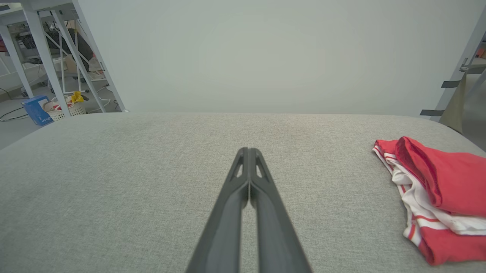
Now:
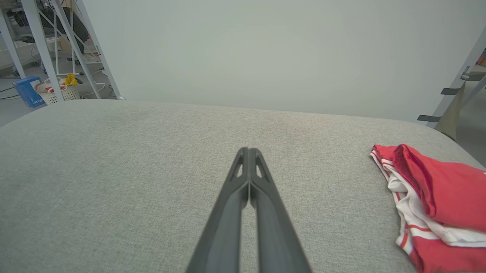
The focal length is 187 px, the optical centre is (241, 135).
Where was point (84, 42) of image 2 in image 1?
[89, 61]
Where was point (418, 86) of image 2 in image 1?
[417, 81]
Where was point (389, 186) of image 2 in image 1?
[394, 179]
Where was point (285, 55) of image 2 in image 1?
[283, 59]
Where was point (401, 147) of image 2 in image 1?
[402, 139]
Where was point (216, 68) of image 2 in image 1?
[216, 77]
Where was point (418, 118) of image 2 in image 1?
[421, 113]
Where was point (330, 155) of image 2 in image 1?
[332, 153]
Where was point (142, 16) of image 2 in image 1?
[143, 31]
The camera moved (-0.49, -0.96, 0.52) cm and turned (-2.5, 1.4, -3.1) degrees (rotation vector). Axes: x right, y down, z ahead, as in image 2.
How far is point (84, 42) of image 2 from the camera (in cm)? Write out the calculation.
Match in image 1: (89, 61)
Lens distortion: too large to triangulate
Depth ~ 213.4 cm
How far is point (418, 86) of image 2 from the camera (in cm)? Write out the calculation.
Match in image 1: (417, 81)
Lens distortion: too large to triangulate
Depth ~ 51.6 cm
